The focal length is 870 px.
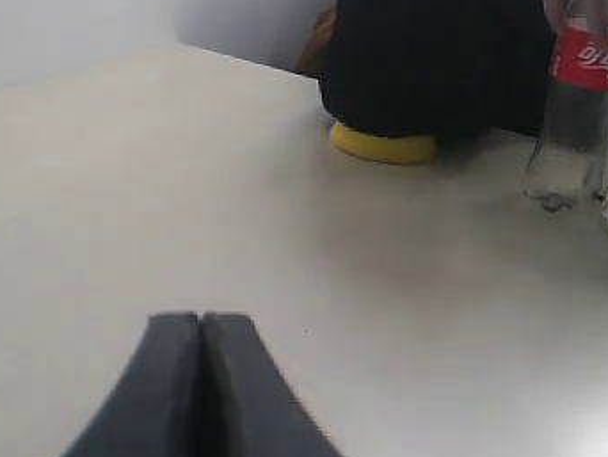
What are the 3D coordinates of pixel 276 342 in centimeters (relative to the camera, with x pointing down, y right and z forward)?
(6.9, -1.7, 54.2)

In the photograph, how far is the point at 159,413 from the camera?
0.089 m

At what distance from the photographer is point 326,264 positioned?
63.9 cm

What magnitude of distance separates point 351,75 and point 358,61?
0.049ft

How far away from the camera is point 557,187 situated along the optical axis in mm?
769

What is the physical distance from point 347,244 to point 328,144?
8.10 inches

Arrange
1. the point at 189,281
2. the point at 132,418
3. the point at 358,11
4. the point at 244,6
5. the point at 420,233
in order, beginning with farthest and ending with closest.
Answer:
the point at 244,6
the point at 358,11
the point at 420,233
the point at 189,281
the point at 132,418

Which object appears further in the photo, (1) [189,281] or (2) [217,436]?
(1) [189,281]

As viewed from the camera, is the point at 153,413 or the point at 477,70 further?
the point at 477,70

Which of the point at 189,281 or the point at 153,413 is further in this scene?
the point at 189,281

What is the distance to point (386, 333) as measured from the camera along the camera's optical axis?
0.568 metres

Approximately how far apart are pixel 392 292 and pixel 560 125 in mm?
234

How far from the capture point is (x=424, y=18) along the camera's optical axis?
2.583 feet

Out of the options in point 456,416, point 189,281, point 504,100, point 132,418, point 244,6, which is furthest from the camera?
point 244,6

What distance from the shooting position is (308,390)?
50.5 centimetres

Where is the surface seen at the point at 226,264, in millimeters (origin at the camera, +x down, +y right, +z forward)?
(25, -55, 620)

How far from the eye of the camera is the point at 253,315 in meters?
0.564

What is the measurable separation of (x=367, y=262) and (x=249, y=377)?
553 mm

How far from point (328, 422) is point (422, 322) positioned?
0.127m

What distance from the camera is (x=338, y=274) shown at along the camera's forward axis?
24.72 inches

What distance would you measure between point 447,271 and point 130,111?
1.286 ft

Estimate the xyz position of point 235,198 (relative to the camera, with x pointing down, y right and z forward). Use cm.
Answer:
(-2.4, -5.6, 71.8)

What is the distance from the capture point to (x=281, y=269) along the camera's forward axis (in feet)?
2.042
